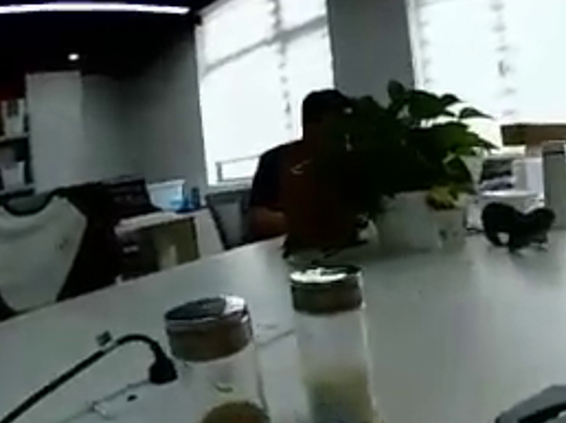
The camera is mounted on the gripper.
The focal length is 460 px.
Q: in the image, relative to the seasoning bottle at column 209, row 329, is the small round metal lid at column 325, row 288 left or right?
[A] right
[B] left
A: [A]
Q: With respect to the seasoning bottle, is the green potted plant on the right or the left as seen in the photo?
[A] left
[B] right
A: [B]
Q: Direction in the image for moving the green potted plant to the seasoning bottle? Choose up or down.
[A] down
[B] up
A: [A]
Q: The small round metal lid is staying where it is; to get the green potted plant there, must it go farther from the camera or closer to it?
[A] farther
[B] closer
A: [B]
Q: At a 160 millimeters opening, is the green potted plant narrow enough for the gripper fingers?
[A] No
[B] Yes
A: [A]
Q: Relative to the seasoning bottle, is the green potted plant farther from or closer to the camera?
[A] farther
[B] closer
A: [A]
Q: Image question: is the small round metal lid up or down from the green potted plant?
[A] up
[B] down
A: [B]
